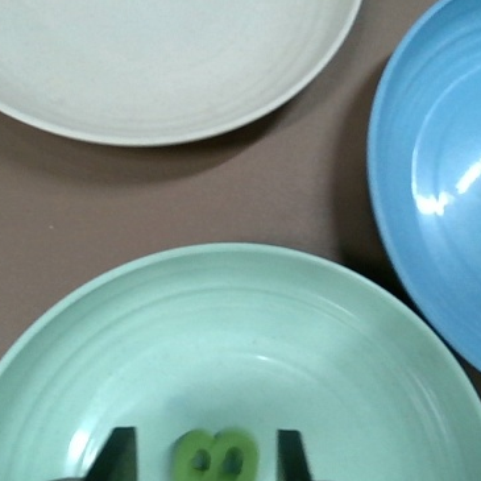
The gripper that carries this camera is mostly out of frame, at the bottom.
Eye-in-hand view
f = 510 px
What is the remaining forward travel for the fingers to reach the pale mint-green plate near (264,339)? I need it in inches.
1.7
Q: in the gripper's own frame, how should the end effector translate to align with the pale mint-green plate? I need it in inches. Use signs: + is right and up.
[0.8, 1.3]
